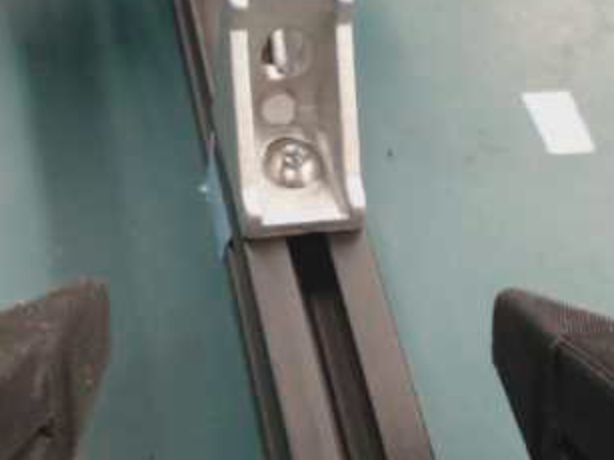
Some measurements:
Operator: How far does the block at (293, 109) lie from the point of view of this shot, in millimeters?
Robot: Approximately 200 millimeters.
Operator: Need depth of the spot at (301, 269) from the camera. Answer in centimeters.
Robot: Approximately 19.0 centimeters.
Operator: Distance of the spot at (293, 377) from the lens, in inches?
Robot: Approximately 6.9 inches.
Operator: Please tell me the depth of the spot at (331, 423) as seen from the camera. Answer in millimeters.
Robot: Approximately 172 millimeters.
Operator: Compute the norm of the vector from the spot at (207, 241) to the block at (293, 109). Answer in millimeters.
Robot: Approximately 45 millimeters.
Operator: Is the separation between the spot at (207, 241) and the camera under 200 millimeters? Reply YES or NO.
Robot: NO.
